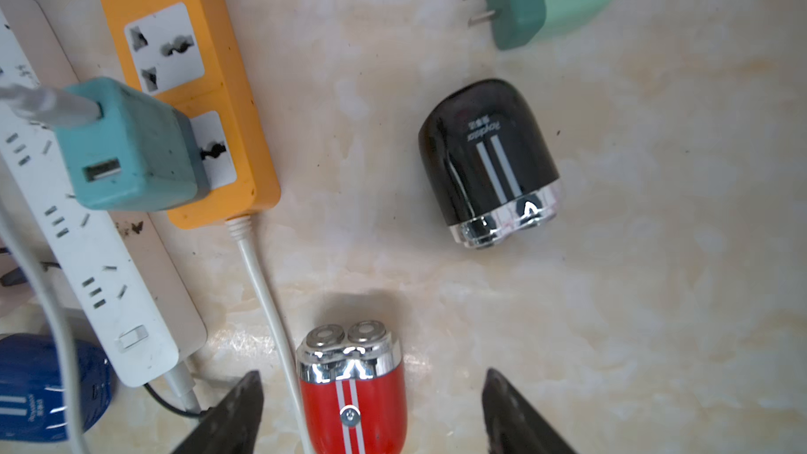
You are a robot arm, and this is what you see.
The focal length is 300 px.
[request] Is the green adapter left or right of the gripper, and by how much?
[reply] Right 7.6 cm
[request] How much does the wrist need to advance for the fingertips to be even with the green adapter?
[reply] 10.4 cm
